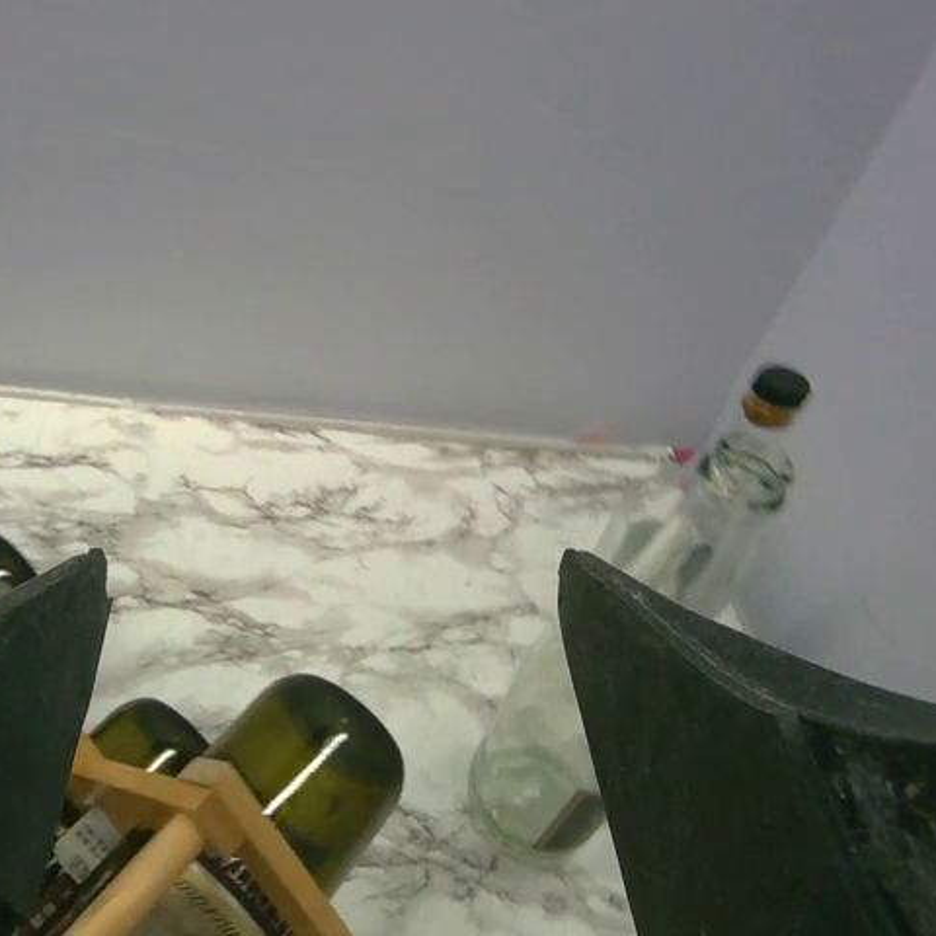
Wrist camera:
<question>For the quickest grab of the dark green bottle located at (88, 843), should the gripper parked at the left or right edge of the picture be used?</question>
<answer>Left.</answer>
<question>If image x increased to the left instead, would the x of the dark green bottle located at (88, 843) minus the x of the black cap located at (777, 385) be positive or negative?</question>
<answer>Positive.</answer>
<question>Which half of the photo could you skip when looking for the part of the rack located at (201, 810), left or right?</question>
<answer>Right.</answer>
